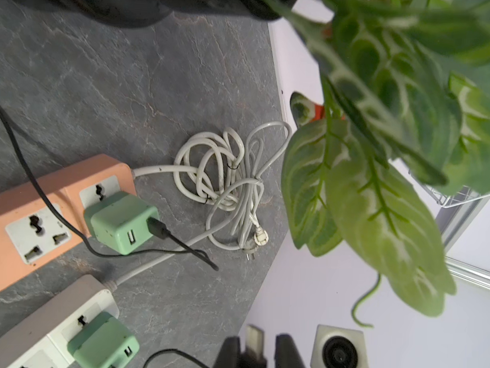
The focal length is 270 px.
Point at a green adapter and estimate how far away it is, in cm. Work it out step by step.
Pixel: (103, 347)
Opposite edges: (83, 326), (124, 367)
Apparent size = sqrt((124 - 83)**2 + (367 - 326)**2) = 58 px
True size ~ 5.2 cm
Depth = focal length * true size / apparent size = 270 * 5.2 / 58 = 24.2 cm
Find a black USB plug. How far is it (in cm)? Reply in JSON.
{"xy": [253, 363], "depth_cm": 7.7}
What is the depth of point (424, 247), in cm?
8.0
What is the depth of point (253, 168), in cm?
41.9
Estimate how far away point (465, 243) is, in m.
0.650
